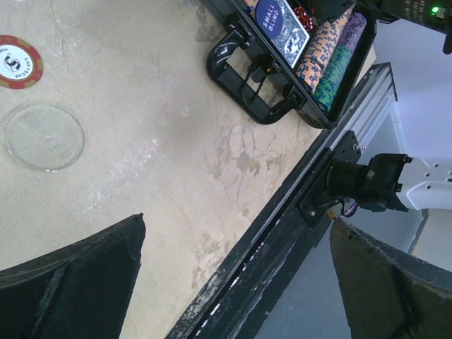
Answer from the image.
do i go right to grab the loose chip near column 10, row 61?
no
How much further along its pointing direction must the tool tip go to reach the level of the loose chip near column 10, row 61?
142 millimetres
